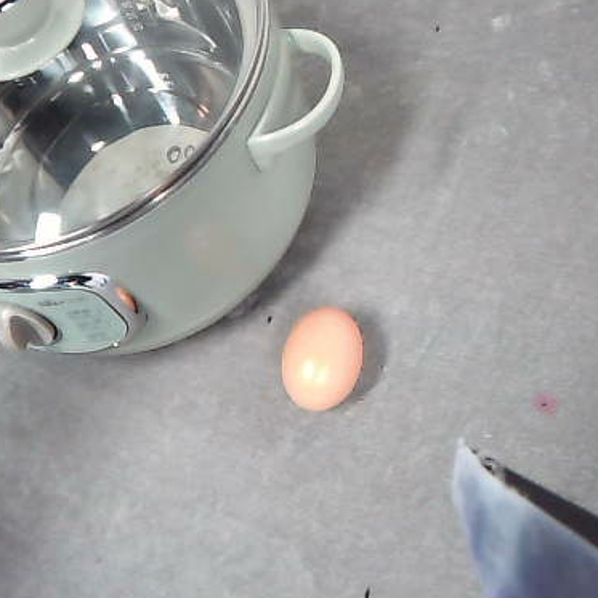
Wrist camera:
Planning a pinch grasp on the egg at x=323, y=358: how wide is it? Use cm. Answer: 4.3 cm
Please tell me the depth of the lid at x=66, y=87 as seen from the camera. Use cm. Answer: 47.0 cm
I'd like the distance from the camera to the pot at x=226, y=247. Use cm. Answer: 37.5 cm
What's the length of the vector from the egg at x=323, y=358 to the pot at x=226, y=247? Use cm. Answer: 7.6 cm
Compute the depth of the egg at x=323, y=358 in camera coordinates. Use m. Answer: 0.376 m
